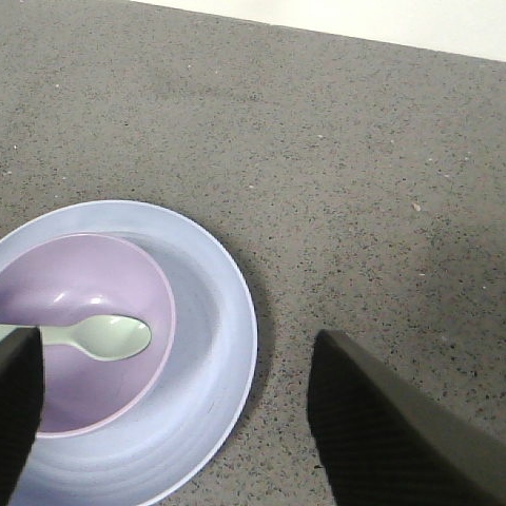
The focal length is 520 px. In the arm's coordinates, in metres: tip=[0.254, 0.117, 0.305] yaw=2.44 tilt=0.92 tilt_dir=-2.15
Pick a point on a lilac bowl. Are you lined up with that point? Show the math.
Lilac bowl: at (76, 276)
Spot straight below the gripper: (230, 480)
Offset right in the image: about -0.106 m
Offset up in the image: about 0.132 m
Image right, in the arm's axes = (cos(yaw), sin(yaw)) = (cos(2.44), sin(2.44)) = (-0.764, 0.645)
Image up, in the arm's axes = (-sin(yaw), cos(yaw)) = (-0.645, -0.764)
Move = offset right * image right + offset up * image up = -0.106 * (-0.764, 0.645) + 0.132 * (-0.645, -0.764) = (-0.004, -0.169) m
Target = tip + move = (0.254, 0.117) + (-0.004, -0.169) = (0.250, -0.052) m
Length of the move = sqrt((-0.004)^2 + (-0.169)^2) = 0.169 m
Lined up (within 0.02 m)? 0.169 >= 0.02, so no
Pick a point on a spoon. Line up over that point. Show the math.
Spoon: at (106, 336)
Spot straight below the gripper: (230, 480)
Offset right in the image: about -0.080 m
Offset up in the image: about 0.087 m
Image right, in the arm's axes = (cos(yaw), sin(yaw)) = (cos(2.44), sin(2.44)) = (-0.764, 0.645)
Image up, in the arm's axes = (-sin(yaw), cos(yaw)) = (-0.645, -0.764)
Move = offset right * image right + offset up * image up = -0.080 * (-0.764, 0.645) + 0.087 * (-0.645, -0.764) = (0.005, -0.118) m
Target = tip + move = (0.254, 0.117) + (0.005, -0.118) = (0.259, -0.001) m
Length of the move = sqrt(0.005^2 + (-0.118)^2) = 0.118 m
Lined up to begin with (within 0.02 m)? 0.118 >= 0.02, so no
